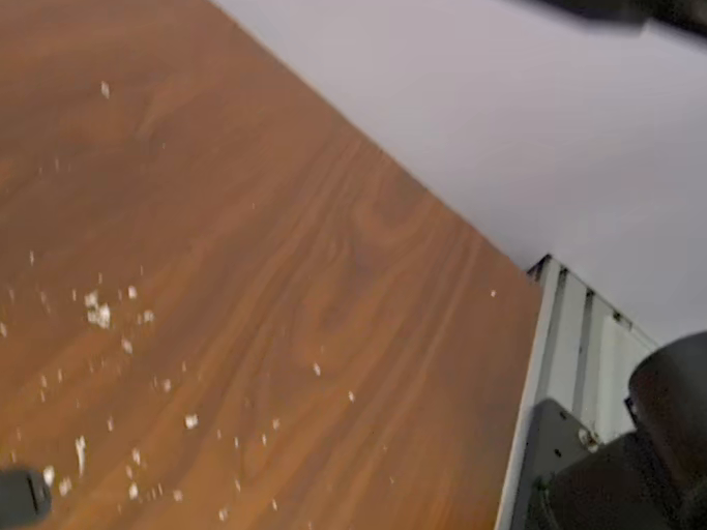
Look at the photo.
Measured from the camera, the farther of the point at <510, 226> and the point at <114, 115> is the point at <510, 226>.
Measured from the camera, the point at <143, 345> is 33 centimetres away.
The point at <266, 30> lies at roughly 66 centimetres from the camera.
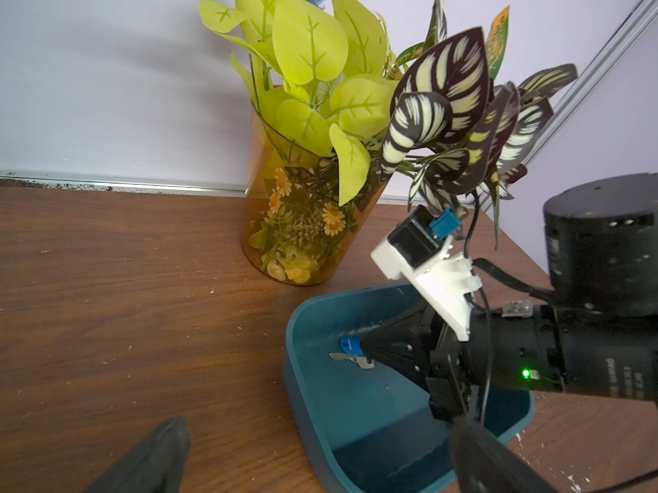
Measured from the camera, the farther of the point at <184, 478> and the point at <351, 217> is the point at <351, 217>.
Measured from the camera, the point at <408, 144> is 17 centimetres away.
The point at <89, 247> lies at roughly 29 centimetres from the camera.
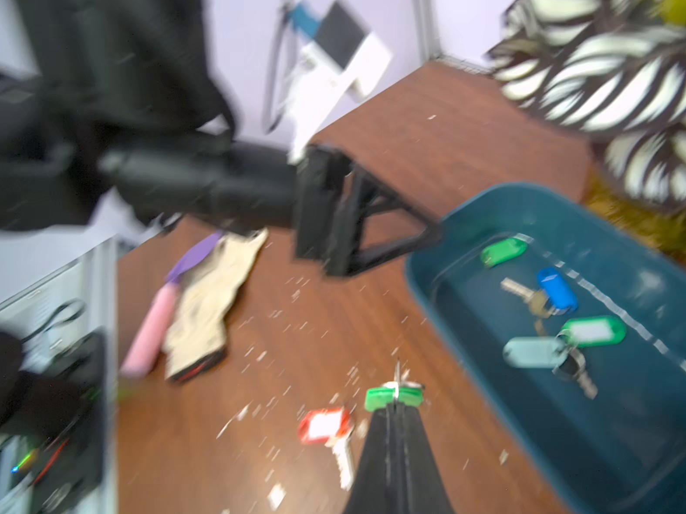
Measured from the camera, the farther of the point at <245, 318> and the point at <333, 404> is the point at <245, 318>.
Measured from the camera, the point at <182, 347> is 39 centimetres away.
The point at <176, 298> lies at roughly 45 centimetres from the camera.
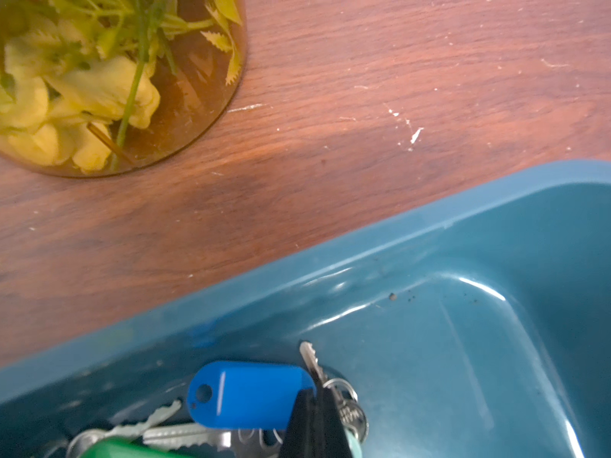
Measured from the camera, the farther of the point at <522, 354> and the point at <286, 86> is the point at <286, 86>.
Measured from the camera, the point at <540, 121> is 15 centimetres away.
The point at <536, 16> lies at roughly 16 centimetres from the camera.
